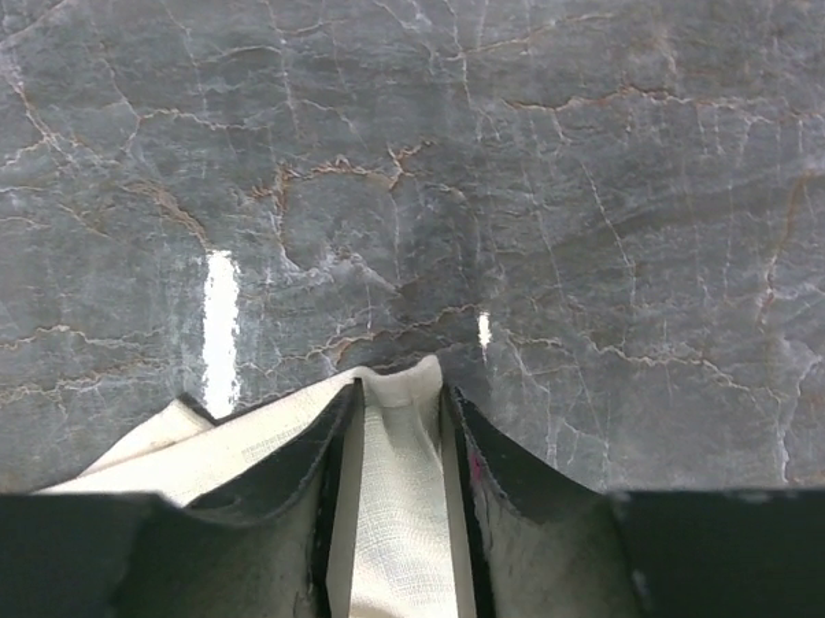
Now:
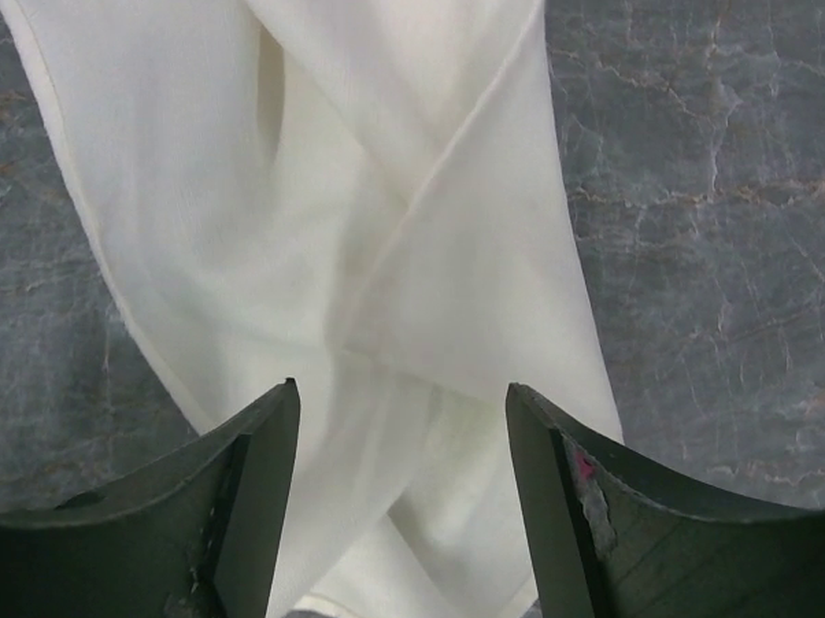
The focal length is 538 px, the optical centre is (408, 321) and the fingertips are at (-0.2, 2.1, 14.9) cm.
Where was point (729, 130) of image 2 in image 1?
[804, 400]
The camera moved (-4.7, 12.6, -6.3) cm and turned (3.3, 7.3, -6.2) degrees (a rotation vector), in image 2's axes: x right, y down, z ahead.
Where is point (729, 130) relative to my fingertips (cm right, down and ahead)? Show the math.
Match in image 1: (804, 400)
Lens distortion: small
Without the rotation = (804, 400) rotated by (-3.3, -7.3, 6.2) degrees = (699, 461)
Disparity in y = 461 - 130 = 331 px
Pixels from centre = 461 - 321 = 140 px
Depth = (focal length × move down - pixels from centre × move ahead) / disparity = (538 × 12.6 - 140 × (-6.3)) / 331 = (6778.8 - (-882)) / 331 = 7660.8 / 331 = 23.1 cm
Right of the camera ≈ 14.0 cm
Down from the camera ≈ -8.3 cm
Offset = (right, down, depth) - fingertips = (14.0, -8.3, 23.1) - (-0.2, 2.1, 14.9) = (14.2, -10.4, 8.2) cm
If I closed now, would that point be between the fingertips? no
